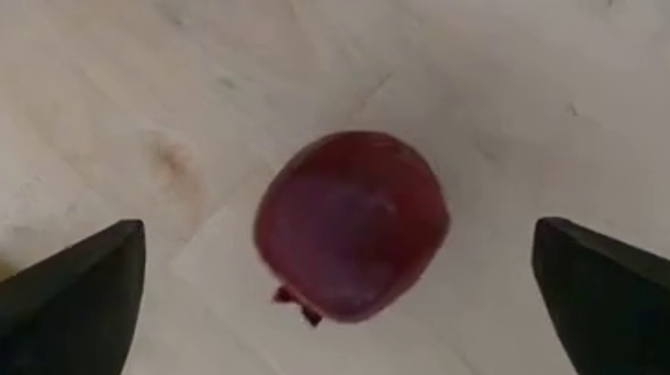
How far away does the dark-red ball at (354,221) sit from the point where this was shot?
A: 245 mm
B: 443 mm
C: 135 mm
D: 75 mm
-> C
The dark-red ball at (354,221) — how wide is it in reality?
A: 91 mm
B: 19 mm
C: 41 mm
-> C
